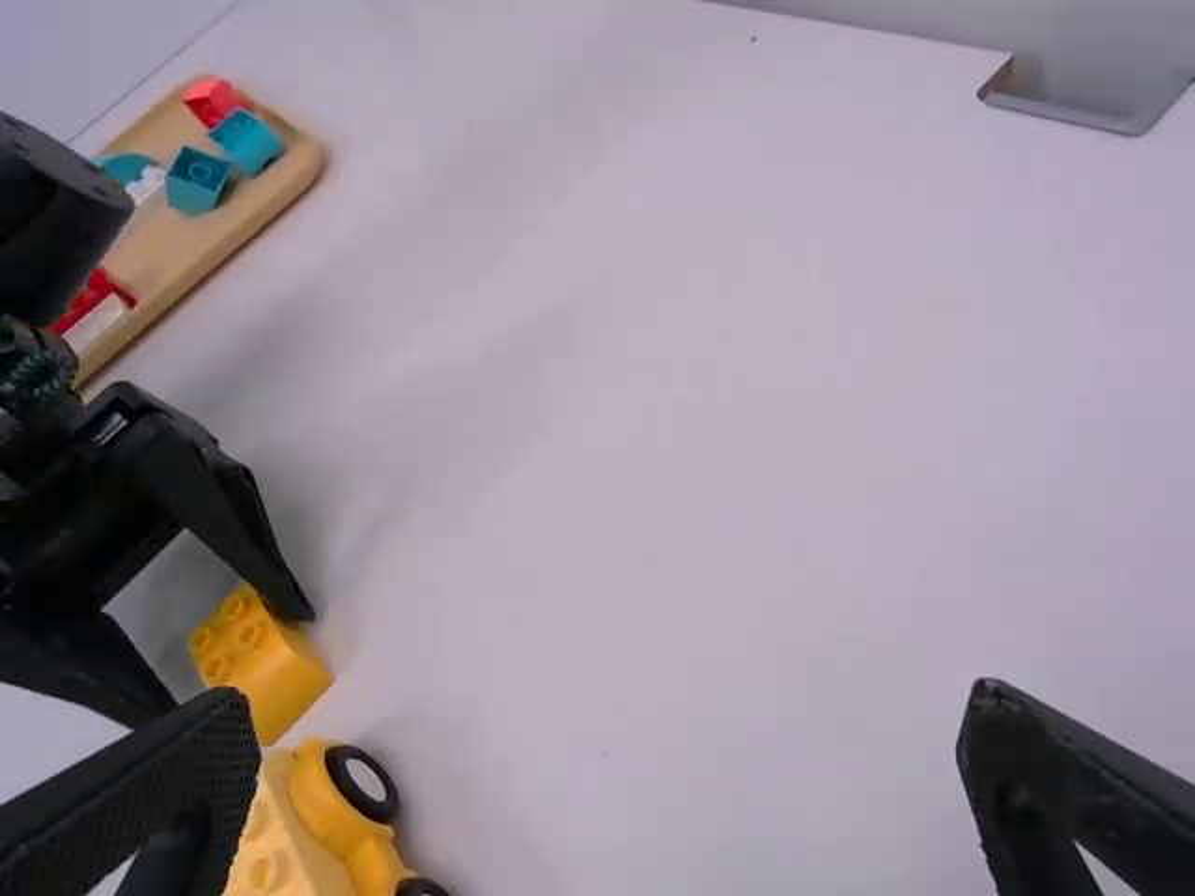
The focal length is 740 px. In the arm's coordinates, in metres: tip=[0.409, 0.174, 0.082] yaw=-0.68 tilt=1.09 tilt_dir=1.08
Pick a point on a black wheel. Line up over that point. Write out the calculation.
Black wheel: pixel (359, 775)
Spot straight below the gripper: (769, 840)
Error right in the image ≈ -0.118 m
Error up in the image ≈ 0.022 m
Image right, in the arm's axes = (cos(yaw), sin(yaw)) = (cos(-0.68), sin(-0.68)) = (0.778, -0.629)
Image up, in the arm's axes = (-sin(yaw), cos(yaw)) = (0.629, 0.778)
Move = error right × image right + error up × image up = -0.118 × (0.778, -0.629) + 0.022 × (0.629, 0.778) = (-0.078, 0.091) m
Target = tip + move = (0.409, 0.174) + (-0.078, 0.091) = (0.331, 0.265) m
Distance to move = √((-0.078)² + 0.091²) = 0.120 m
Lined up before the move (within 0.02 m)? 0.120 ≥ 0.02, so no
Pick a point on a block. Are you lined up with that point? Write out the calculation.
Block: pixel (258, 654)
Spot straight below the gripper: (769, 840)
Error right in the image ≈ -0.166 m
Error up in the image ≈ 0.064 m
Image right, in the arm's axes = (cos(yaw), sin(yaw)) = (cos(-0.68), sin(-0.68)) = (0.778, -0.629)
Image up, in the arm's axes = (-sin(yaw), cos(yaw)) = (0.629, 0.778)
Move = error right × image right + error up × image up = -0.166 × (0.778, -0.629) + 0.064 × (0.629, 0.778) = (-0.089, 0.154) m
Target = tip + move = (0.409, 0.174) + (-0.089, 0.154) = (0.320, 0.328) m
Distance to move = √((-0.089)² + 0.154²) = 0.178 m
Lined up (within 0.02 m)? 0.178 ≥ 0.02, so no
